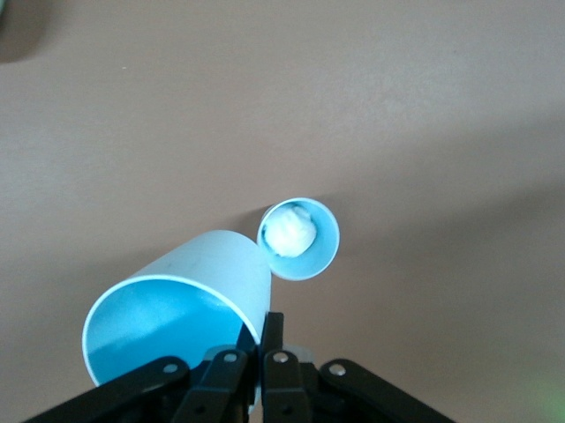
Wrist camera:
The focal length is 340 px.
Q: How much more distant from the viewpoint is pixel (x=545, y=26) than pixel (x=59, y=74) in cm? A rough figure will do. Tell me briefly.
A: 7 cm more distance.
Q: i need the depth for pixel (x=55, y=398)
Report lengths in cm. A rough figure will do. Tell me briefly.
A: Maybe 38 cm.
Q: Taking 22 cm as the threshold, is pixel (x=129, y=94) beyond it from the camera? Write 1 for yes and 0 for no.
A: 1
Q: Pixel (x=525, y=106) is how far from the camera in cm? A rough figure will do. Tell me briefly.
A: Estimated at 42 cm.
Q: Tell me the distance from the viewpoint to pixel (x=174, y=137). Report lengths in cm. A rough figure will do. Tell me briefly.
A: 37 cm or so.
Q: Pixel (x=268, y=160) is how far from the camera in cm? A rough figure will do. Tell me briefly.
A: Depth: 38 cm.
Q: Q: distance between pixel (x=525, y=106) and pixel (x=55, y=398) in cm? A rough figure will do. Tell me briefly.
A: About 66 cm, straight-line.
